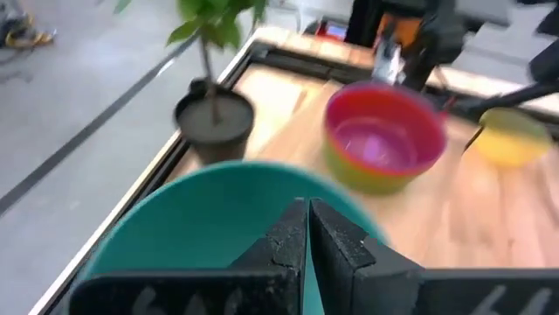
Would you say point 506,205 sits under 20 cm away from the camera? Reply YES or NO.
NO

Point 123,84 and point 412,59: which one is nearer to the camera?
It looks like point 412,59 is nearer.

Distance of point 514,101 relative to point 506,205?
Around 21.6 cm.

Tell me the distance from the camera to point 380,199.
About 28.7 cm from the camera.

Which of these is closer to the viewer: point 514,101 or point 336,302?
The nearer one is point 336,302.

